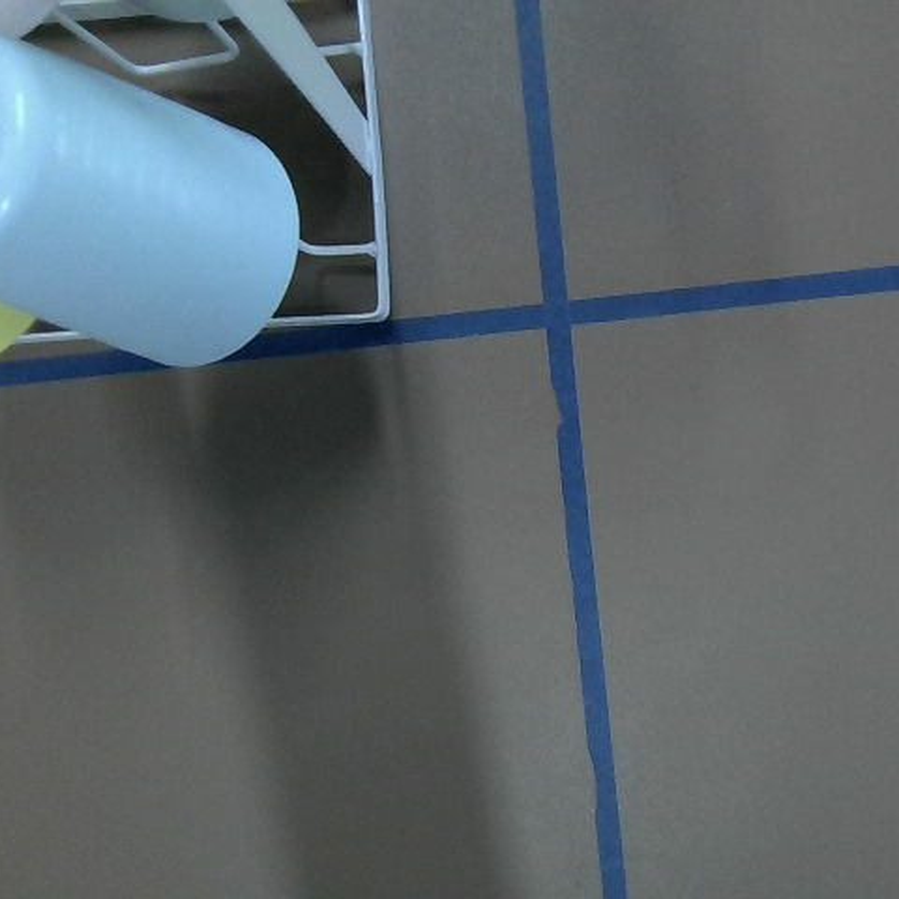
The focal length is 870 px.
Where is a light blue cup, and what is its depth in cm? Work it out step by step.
Pixel: (117, 227)
Endpoints: (56, 325), (147, 93)
Size in the image = sqrt((147 - 56)^2 + (325 - 93)^2) = 249 px
Real size: about 6.4 cm
Distance = focal length * real size / size in the image = 870 * 6.4 / 249 = 22.4 cm
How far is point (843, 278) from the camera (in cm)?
34.2
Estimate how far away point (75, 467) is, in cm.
35.1
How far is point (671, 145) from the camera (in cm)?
34.3
